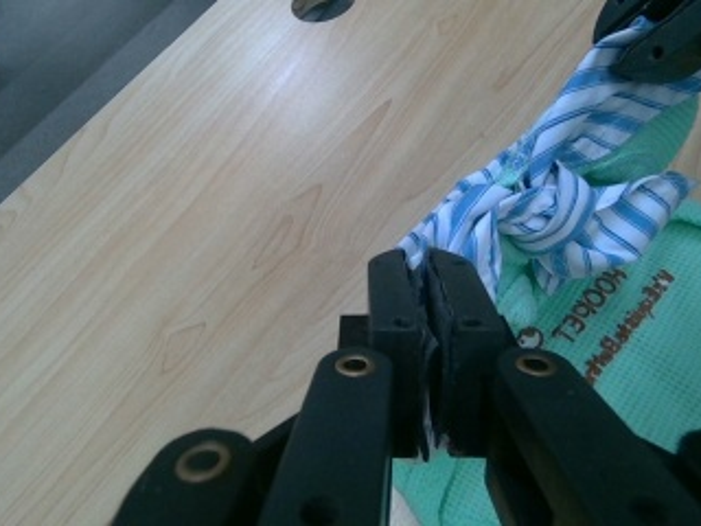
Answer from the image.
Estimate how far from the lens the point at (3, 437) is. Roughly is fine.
Depth: 24 cm.
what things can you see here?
a green cloth with brown lettering, a blue and white striped strip of fabric, black gripper parts and a light wood-look surface.
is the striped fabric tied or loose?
it's tied in a knot.
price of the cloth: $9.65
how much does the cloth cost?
the cloth costs $9.65.
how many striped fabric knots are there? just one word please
one
